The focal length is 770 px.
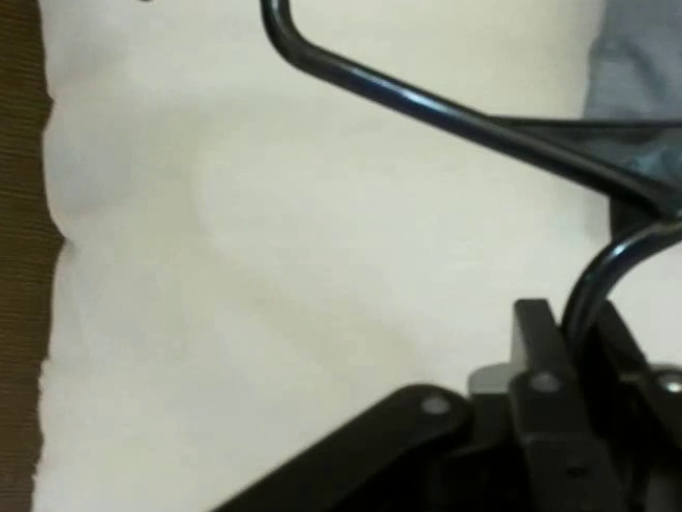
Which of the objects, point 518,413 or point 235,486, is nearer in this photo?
point 518,413

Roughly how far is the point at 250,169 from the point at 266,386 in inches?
3.45

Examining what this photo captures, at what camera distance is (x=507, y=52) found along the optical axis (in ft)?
1.02

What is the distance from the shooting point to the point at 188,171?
1.043ft

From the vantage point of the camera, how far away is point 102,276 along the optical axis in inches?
13.12

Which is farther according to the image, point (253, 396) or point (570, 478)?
point (253, 396)

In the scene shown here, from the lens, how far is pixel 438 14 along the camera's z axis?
31.2 cm

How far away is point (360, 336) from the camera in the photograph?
310mm

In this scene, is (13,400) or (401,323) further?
(13,400)

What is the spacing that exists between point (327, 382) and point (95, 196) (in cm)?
12.4

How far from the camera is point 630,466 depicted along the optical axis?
129 mm

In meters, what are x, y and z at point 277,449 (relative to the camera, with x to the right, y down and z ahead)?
(-0.026, 0.079, 0.317)

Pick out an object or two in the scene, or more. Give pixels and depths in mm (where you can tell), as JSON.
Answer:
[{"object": "white pillow", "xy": [291, 315], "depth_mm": 311}, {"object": "black coat hanger", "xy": [573, 165]}]

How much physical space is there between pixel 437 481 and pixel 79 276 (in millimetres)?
259

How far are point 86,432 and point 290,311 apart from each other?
0.352 ft

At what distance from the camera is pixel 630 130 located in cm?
26.4

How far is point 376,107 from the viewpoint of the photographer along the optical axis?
0.31 meters

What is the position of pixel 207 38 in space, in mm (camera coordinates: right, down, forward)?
(-53, -88, 321)
